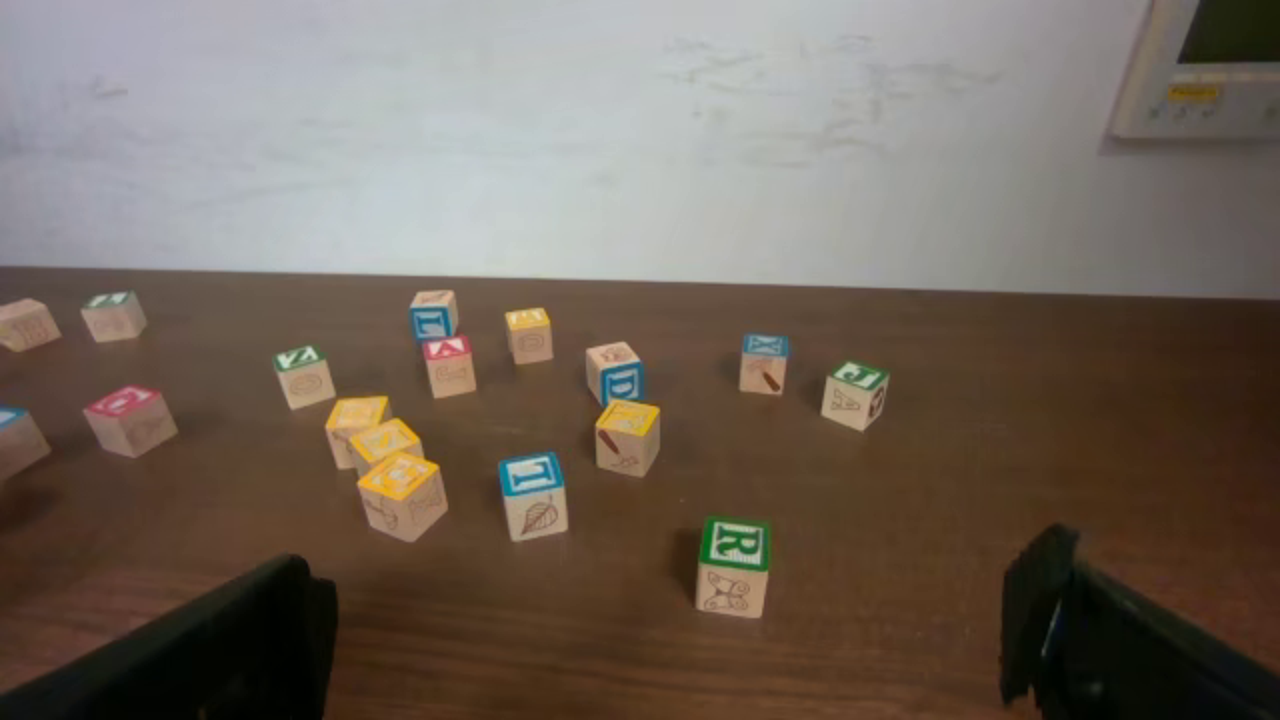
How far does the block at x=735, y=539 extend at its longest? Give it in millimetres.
~42 millimetres
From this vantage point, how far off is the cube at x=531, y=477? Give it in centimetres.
~33 centimetres
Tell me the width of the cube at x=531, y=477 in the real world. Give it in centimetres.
~3 centimetres
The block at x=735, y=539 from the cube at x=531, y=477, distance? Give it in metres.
~0.11 metres
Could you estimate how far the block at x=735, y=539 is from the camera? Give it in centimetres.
~29 centimetres
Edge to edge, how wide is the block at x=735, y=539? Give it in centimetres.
~3 centimetres
